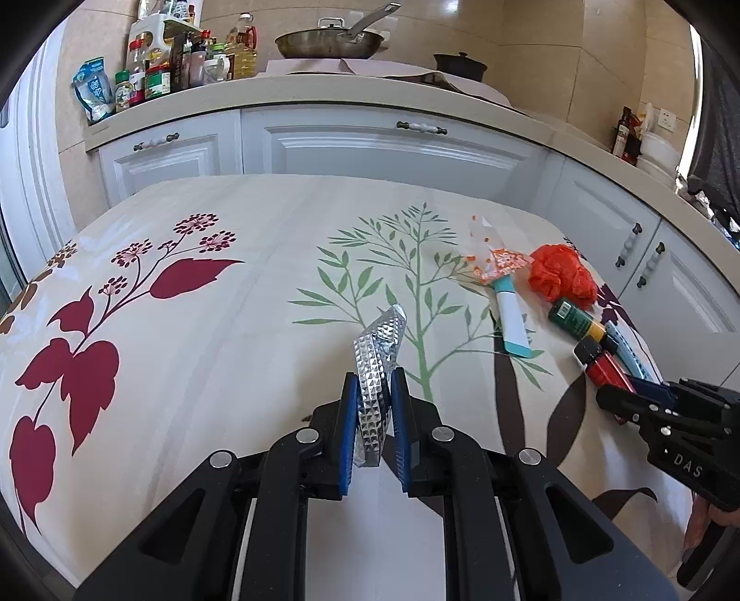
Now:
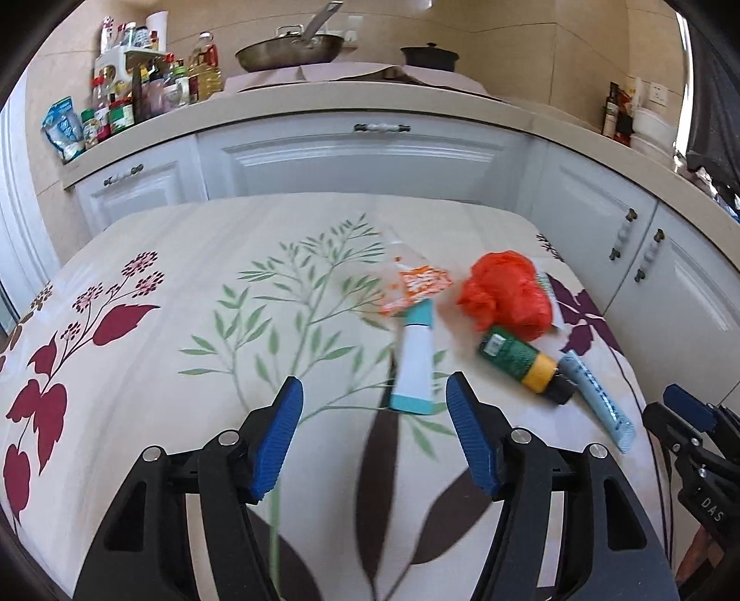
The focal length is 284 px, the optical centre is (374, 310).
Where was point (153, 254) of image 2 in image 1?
[211, 216]
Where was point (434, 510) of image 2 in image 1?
[549, 426]
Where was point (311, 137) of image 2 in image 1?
[355, 128]
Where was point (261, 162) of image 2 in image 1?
[303, 146]
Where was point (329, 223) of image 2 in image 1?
[398, 206]
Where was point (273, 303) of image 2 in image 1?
[378, 265]
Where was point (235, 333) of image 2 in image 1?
[348, 288]
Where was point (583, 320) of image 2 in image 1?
[609, 305]
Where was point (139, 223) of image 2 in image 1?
[179, 189]
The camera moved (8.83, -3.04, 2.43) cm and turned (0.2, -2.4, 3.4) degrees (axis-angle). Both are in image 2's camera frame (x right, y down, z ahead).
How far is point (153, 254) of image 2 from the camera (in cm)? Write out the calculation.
Match in image 1: (211, 216)
Lens distortion: too large to triangulate
Depth by eye ≈ 26.9 cm
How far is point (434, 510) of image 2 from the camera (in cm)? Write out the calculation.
Match in image 1: (549, 426)
Lens distortion: too large to triangulate
Depth by eye ≈ 10.8 cm
